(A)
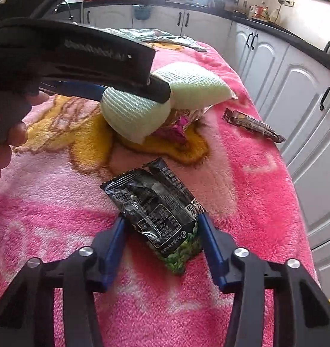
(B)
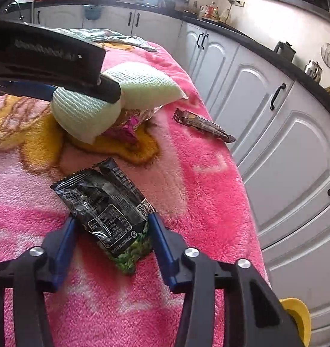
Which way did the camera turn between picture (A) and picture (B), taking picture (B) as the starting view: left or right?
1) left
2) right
1) left
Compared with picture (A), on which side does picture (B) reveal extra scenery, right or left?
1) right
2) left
1) right
